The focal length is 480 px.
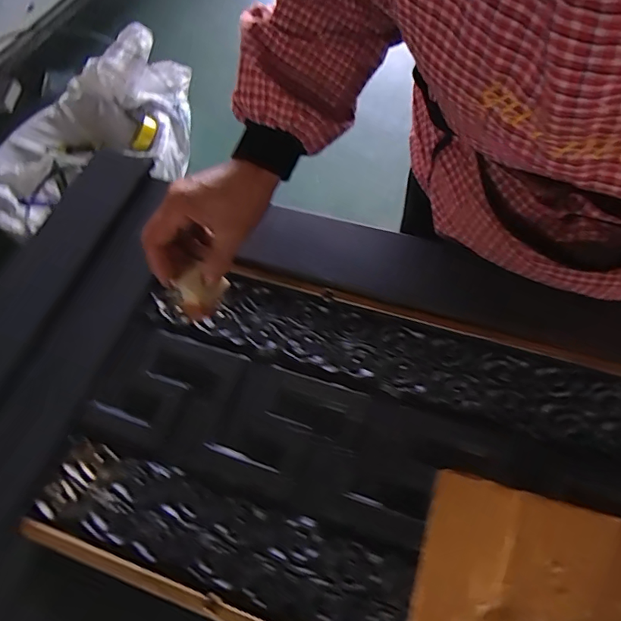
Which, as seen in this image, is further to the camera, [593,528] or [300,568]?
[300,568]

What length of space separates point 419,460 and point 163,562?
20.2 centimetres

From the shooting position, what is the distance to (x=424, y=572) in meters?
0.173

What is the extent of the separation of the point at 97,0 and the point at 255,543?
1.891 meters

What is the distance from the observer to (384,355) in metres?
0.421

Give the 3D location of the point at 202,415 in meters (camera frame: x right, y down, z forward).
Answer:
(-0.089, 0.087, 0.416)

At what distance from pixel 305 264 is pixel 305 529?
230 mm

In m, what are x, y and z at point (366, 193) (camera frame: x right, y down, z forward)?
(0.161, -0.332, 1.323)

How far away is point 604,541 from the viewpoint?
0.561 ft

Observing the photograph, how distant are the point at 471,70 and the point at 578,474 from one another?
30.0 centimetres

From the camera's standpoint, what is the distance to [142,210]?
496 millimetres

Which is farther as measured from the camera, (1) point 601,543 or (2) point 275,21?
(2) point 275,21

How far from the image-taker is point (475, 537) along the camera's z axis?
6.89 inches

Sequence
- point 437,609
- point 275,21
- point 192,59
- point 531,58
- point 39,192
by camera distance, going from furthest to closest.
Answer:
1. point 192,59
2. point 39,192
3. point 275,21
4. point 531,58
5. point 437,609

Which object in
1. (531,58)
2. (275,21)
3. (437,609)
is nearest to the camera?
(437,609)

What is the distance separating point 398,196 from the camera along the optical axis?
52.37 inches

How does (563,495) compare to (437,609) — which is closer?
(437,609)

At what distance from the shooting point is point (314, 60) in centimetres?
35.3

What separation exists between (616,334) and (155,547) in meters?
0.498

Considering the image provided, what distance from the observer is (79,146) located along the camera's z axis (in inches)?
57.52

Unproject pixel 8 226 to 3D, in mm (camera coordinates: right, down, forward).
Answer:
(-797, -229, 1295)

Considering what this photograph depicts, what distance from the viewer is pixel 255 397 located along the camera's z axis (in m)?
0.421

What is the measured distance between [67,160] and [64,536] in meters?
1.318
